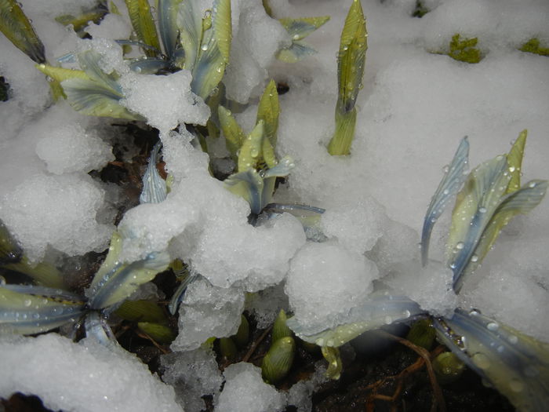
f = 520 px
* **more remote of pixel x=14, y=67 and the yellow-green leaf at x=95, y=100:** Pixel x=14, y=67
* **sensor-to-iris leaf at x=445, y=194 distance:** 157 millimeters
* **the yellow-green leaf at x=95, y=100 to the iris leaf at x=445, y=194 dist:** 120 millimeters
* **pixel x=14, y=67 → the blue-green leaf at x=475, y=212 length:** 207 millimeters
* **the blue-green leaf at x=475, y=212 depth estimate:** 160 millimeters
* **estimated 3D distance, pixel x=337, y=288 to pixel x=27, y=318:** 94 millimeters
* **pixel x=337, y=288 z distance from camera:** 159 millimeters
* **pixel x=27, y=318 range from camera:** 157 millimeters
